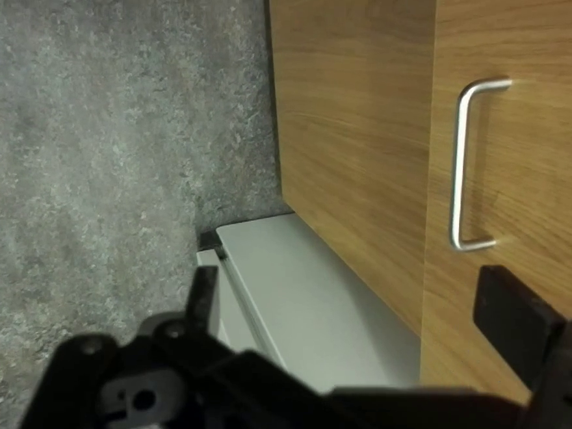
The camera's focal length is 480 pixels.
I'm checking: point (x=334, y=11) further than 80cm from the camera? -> No.
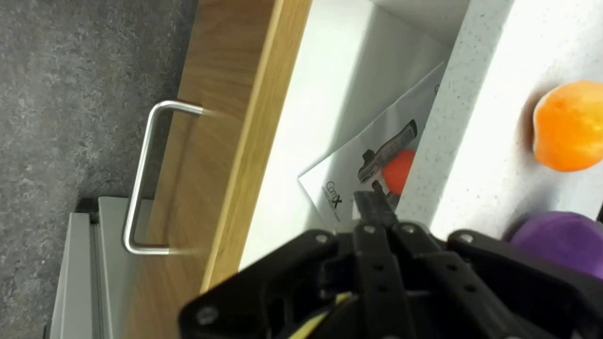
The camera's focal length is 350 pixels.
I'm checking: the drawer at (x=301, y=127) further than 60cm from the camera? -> No.
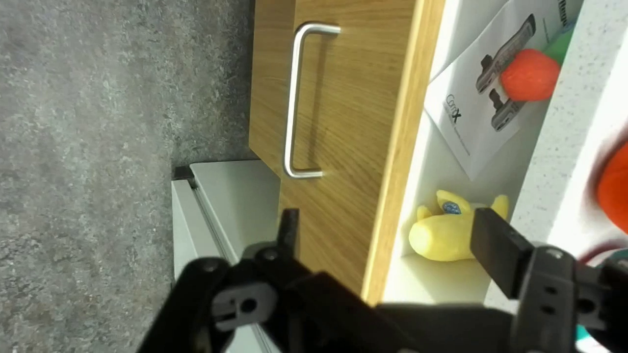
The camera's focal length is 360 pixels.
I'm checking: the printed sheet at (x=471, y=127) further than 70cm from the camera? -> No.
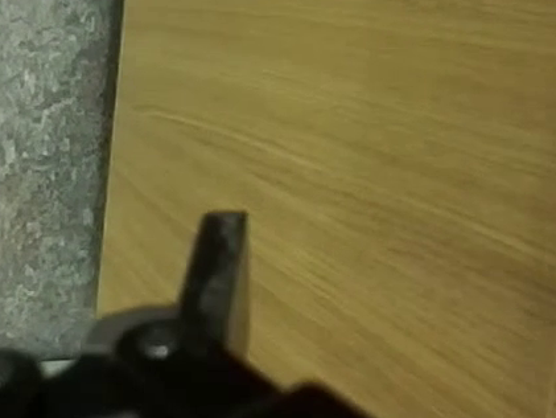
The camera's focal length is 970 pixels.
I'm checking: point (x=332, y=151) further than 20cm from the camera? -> Yes.
